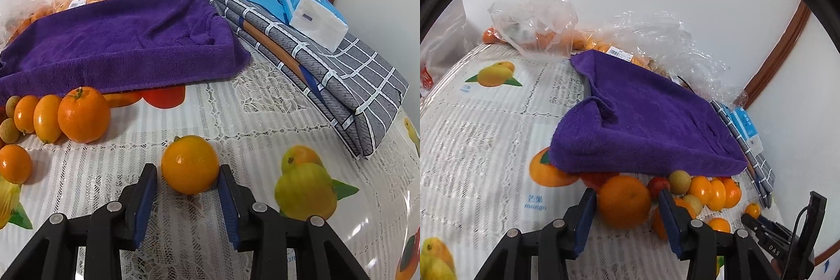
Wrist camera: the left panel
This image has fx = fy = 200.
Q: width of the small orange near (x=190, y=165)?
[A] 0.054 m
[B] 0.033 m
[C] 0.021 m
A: [B] 0.033 m
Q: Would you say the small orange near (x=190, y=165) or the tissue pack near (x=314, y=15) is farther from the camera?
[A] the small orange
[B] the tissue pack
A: [B] the tissue pack
